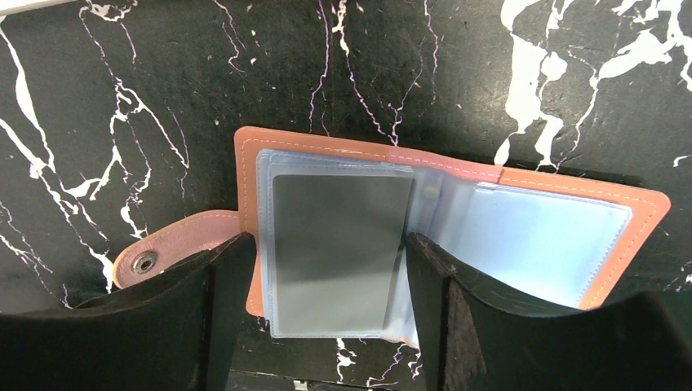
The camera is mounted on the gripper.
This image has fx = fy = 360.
Along the gripper's axis, how far is the dark grey card near x=339, y=212 ahead of the jaws? Answer in cm.
Answer:
0.7 cm.
Work out how far left or right the dark grey card near x=339, y=212 is from the claw. Answer in cm.
Answer:
0.5 cm to the right.
